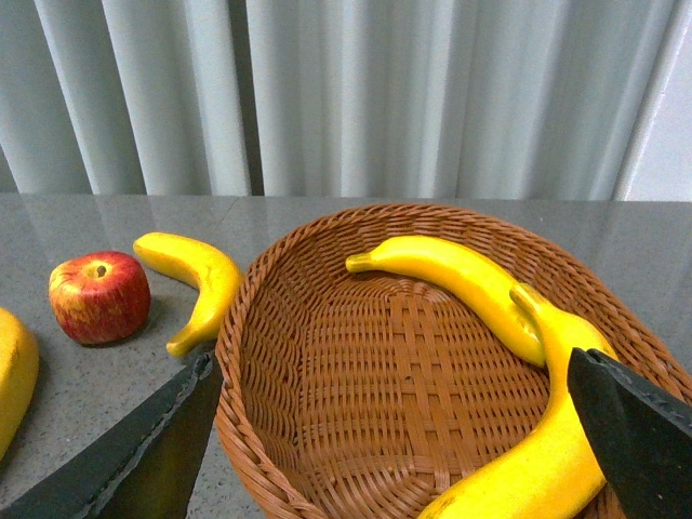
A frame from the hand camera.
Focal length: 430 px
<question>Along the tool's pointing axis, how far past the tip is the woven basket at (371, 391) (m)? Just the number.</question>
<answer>0.127</answer>
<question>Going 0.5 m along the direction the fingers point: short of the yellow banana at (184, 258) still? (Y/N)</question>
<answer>N.</answer>
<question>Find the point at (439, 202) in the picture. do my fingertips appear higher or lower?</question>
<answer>Lower.</answer>
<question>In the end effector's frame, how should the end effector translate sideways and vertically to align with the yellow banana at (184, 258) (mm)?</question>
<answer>157 to the left and 121 down</answer>
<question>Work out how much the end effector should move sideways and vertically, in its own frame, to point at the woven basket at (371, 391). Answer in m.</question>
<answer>0.008 to the right and 0.144 down</answer>
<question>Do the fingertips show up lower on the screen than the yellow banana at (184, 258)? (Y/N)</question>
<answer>Y.</answer>
